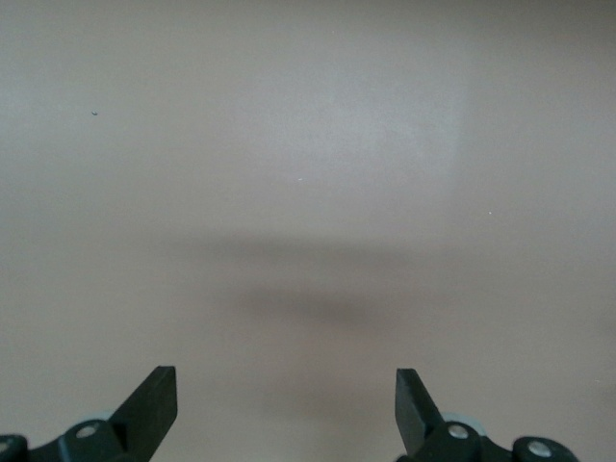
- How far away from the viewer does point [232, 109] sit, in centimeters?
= 53.1
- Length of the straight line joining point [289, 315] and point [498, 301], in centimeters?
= 31.4
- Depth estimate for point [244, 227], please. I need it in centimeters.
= 55.7
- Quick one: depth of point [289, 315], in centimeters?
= 57.5
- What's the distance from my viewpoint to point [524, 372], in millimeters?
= 566
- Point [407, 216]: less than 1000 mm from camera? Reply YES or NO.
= YES.
